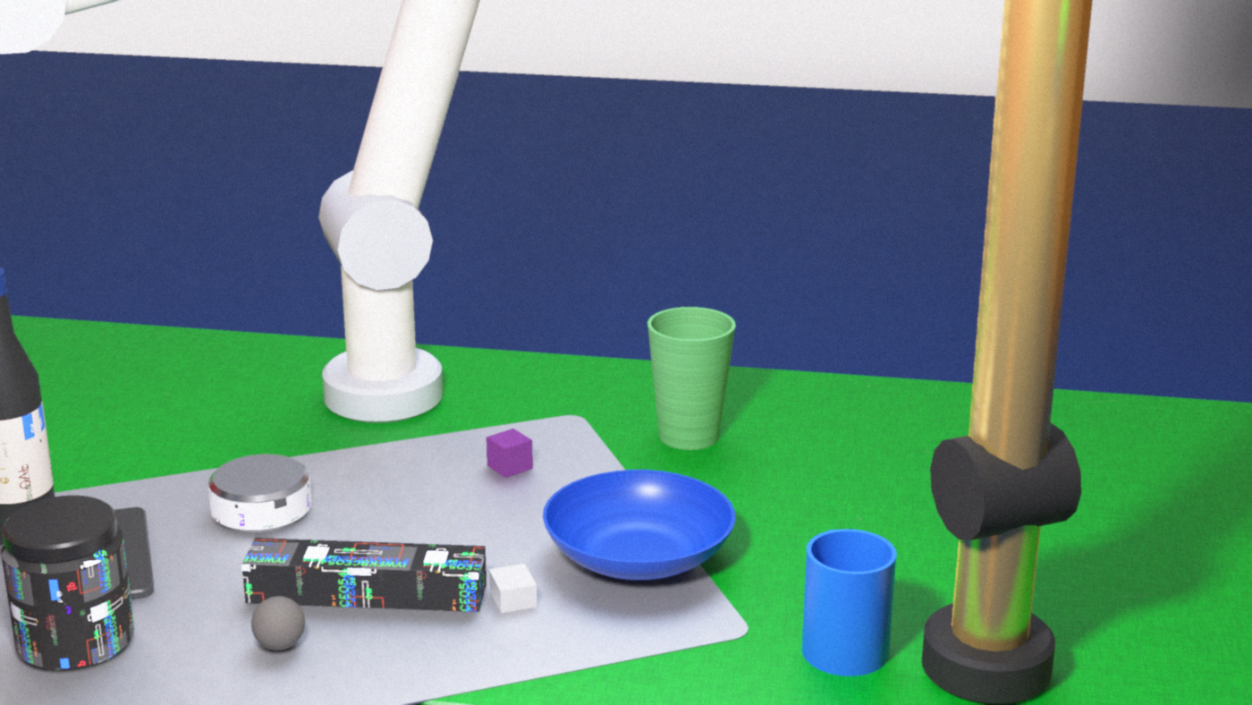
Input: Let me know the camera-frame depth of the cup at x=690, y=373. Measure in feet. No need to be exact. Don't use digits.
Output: five feet
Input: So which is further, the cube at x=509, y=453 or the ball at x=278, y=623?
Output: the cube
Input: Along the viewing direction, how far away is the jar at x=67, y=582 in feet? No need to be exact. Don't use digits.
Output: four feet
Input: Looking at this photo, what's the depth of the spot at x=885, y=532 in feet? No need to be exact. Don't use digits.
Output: five feet
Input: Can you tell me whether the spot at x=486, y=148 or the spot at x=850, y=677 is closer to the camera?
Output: the spot at x=850, y=677
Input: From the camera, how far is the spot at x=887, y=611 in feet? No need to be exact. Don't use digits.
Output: four feet
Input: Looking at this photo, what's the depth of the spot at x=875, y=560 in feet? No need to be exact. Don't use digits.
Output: four feet
